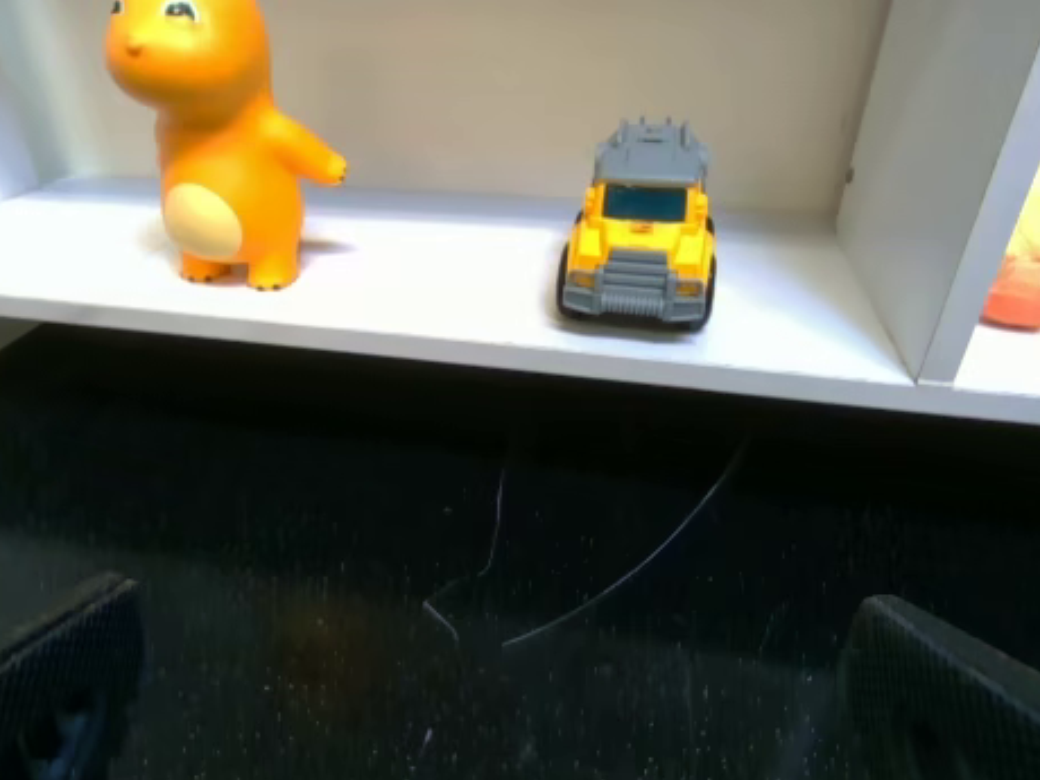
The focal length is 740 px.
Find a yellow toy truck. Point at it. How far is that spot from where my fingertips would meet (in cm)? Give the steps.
Where the fingertips would meet: pixel (458, 677), depth ≈ 9.6 cm
Yellow toy truck: pixel (640, 265), depth ≈ 28.0 cm
Ahead = object depth − fingertip depth = 28.0 − 9.6 = 18.4 cm
Right of the fingertips ≈ 7.0 cm
Down from the fingertips ≈ -8.9 cm
Total distance = √(ahead² + right² + down²) = √(18.4² + 7.0² + (-8.9)²) = 21.6 cm
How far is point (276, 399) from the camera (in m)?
0.442
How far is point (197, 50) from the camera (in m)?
0.281
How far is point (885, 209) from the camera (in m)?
0.330
